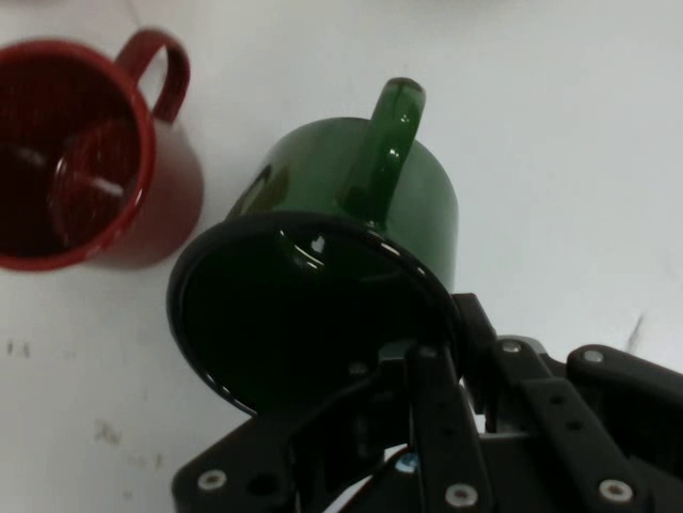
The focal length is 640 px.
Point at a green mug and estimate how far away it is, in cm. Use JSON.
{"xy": [326, 267], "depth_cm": 24.1}
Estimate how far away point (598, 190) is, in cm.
32.9
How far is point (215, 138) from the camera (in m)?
0.345
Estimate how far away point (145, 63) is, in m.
0.280
